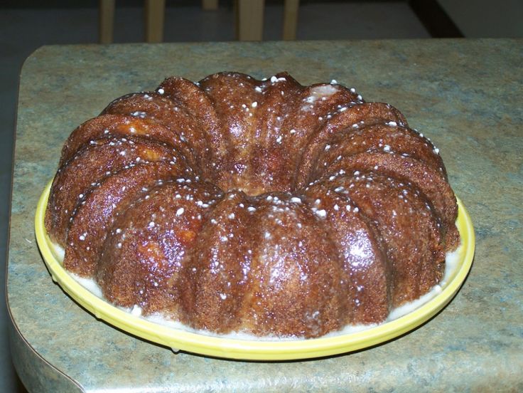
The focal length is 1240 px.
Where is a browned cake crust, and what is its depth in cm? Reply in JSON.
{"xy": [253, 206], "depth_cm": 77.1}
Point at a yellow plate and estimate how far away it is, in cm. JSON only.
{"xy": [255, 347], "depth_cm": 72.6}
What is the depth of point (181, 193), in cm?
77.0
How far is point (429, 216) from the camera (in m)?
0.79
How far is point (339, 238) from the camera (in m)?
0.76
